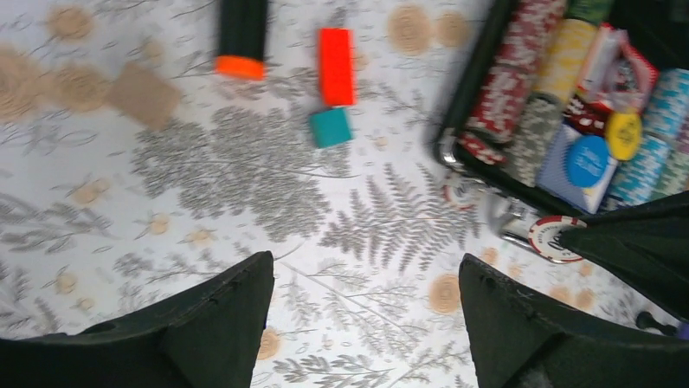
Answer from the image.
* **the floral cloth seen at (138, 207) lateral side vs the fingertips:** Left
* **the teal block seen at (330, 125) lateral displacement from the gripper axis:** Left by 2.6 cm
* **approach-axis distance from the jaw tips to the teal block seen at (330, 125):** 14.0 cm
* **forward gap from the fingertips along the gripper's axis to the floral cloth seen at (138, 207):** 8.6 cm
